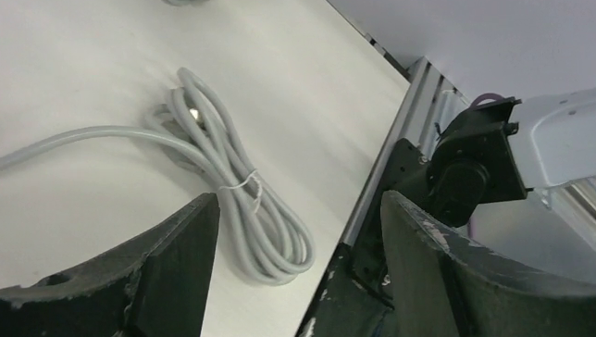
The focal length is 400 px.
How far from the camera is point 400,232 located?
0.12m

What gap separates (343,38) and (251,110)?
0.684ft

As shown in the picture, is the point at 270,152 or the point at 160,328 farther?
the point at 270,152

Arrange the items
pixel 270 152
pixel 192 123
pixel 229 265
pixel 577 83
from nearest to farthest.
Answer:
pixel 192 123 → pixel 229 265 → pixel 270 152 → pixel 577 83

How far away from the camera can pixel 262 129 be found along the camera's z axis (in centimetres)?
36.8

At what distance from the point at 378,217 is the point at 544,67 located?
14.94 inches

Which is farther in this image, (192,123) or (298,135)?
(298,135)

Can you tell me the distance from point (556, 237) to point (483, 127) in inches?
14.58

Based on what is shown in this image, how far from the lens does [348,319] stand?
330 millimetres

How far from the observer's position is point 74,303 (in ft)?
0.19

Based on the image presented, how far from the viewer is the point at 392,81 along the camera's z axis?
533 millimetres

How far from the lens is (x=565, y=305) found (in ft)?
0.15

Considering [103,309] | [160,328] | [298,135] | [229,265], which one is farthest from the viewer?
[298,135]

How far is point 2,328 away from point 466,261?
0.258 ft

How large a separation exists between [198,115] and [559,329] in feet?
0.87

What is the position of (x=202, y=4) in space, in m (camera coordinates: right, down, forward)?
(-0.096, -0.165, 0.394)

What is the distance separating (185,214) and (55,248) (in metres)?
0.17

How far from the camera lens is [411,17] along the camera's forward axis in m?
0.59

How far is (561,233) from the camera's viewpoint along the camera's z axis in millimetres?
580

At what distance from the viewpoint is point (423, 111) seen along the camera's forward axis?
1.781 ft

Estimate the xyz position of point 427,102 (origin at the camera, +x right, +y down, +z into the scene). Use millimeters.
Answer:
(183, -94, 560)

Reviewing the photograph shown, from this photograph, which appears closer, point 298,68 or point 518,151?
point 518,151

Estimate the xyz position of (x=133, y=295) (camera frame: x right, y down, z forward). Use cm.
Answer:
(-3.1, 2.4, 7.6)
